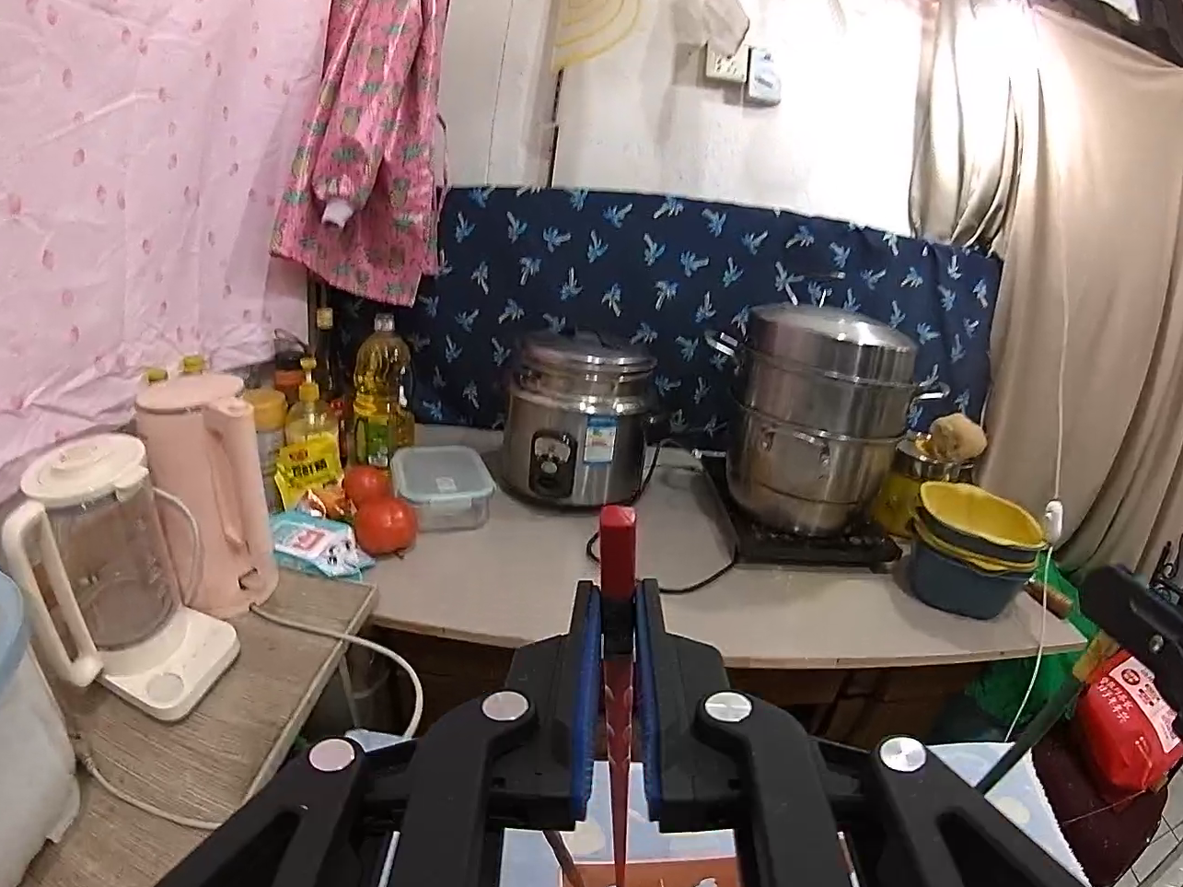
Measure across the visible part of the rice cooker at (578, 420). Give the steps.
True size ≈ 21.9 cm
Edge pixels: (507, 412), (644, 429)
Size in pixels = sqrt((644 - 507)^2 + (429 - 412)^2) = 138 px
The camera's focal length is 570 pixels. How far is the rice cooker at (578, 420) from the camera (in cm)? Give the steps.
Depth = focal length * true size / size in pixels = 570 * 21.9 / 138 = 90.5 cm
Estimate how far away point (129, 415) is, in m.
0.546
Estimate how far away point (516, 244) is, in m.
1.037
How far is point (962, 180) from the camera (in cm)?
95.8
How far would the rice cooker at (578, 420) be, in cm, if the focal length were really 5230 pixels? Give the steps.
Depth = focal length * true size / size in pixels = 5230 * 21.9 / 138 = 830.0 cm
